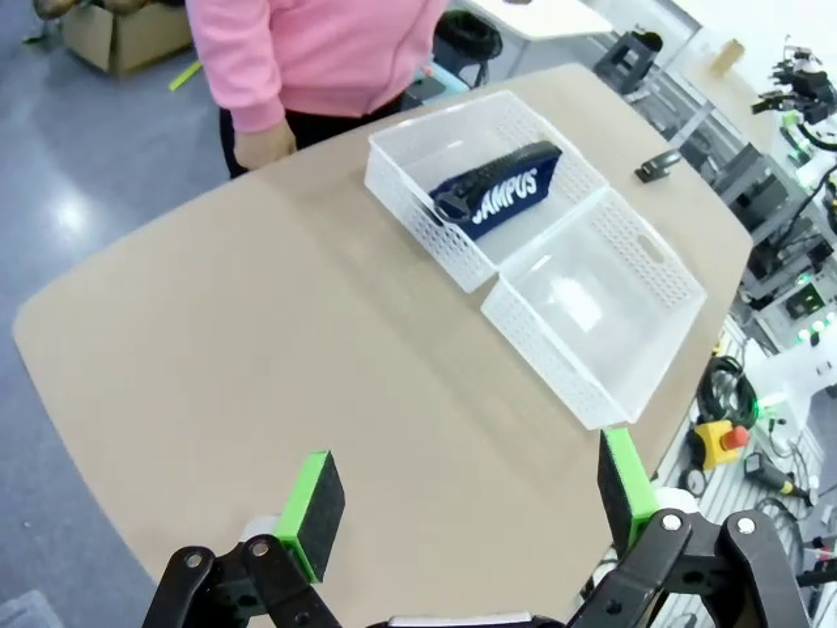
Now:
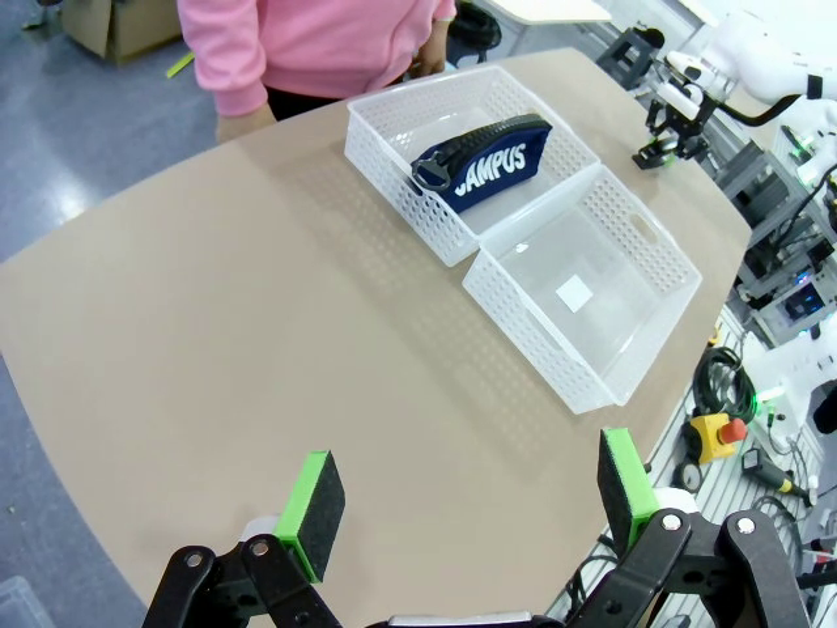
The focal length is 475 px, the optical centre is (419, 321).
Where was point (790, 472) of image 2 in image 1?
[791, 474]
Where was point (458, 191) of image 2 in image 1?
[475, 219]
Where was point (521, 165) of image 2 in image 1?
[532, 190]
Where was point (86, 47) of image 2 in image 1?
[89, 60]
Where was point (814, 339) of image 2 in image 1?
[813, 346]
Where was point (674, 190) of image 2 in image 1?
[676, 205]
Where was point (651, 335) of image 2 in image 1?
[658, 353]
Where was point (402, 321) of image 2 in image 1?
[426, 347]
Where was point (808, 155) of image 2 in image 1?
[807, 156]
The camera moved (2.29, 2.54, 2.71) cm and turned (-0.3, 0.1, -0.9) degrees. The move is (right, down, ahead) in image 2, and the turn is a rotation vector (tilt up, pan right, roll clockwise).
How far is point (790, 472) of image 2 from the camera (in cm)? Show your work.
In image 1: (791, 474)
Lens distortion: too large to triangulate
Depth by eye ≈ 76.3 cm
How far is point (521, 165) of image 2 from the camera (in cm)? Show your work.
In image 1: (532, 190)
Lens distortion: too large to triangulate
Depth by eye ≈ 61.2 cm
